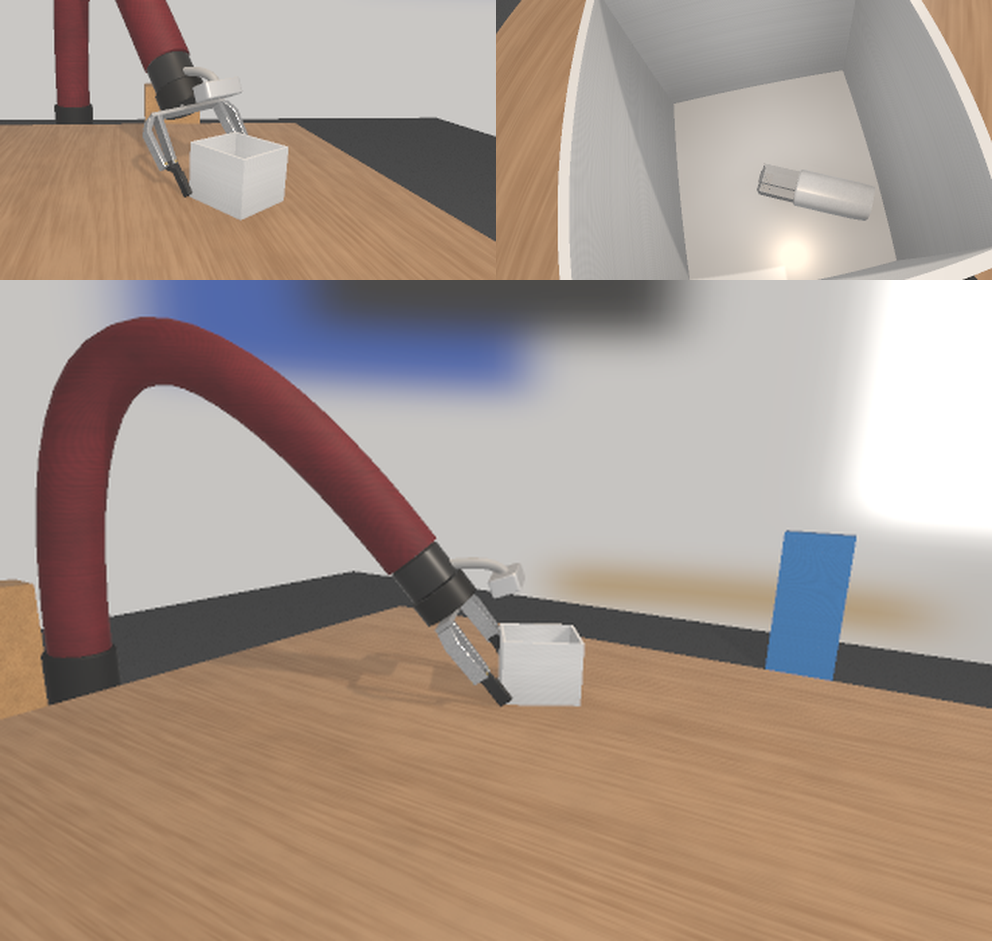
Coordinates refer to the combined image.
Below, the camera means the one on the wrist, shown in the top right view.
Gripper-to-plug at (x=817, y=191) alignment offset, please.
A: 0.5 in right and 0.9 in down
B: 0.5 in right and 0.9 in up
B
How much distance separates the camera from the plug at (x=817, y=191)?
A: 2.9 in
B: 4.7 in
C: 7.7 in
B
